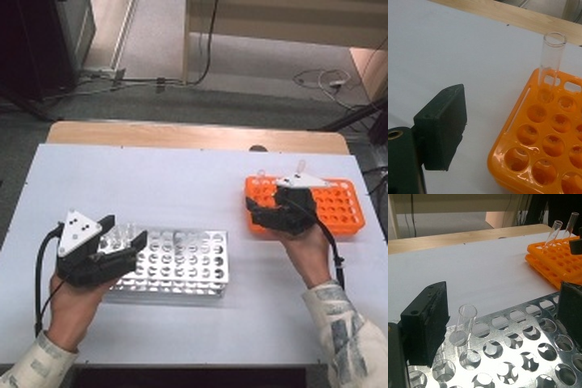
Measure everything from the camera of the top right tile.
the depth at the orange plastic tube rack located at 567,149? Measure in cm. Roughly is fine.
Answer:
about 13 centimeters
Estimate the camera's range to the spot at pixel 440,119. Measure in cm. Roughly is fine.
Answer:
about 7 centimeters
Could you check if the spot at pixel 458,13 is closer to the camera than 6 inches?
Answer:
no
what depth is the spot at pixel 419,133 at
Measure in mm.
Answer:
about 74 millimeters
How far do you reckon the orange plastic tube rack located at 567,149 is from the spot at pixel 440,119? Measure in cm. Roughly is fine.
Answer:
about 11 centimeters
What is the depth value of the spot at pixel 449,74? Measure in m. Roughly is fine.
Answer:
about 0.26 meters
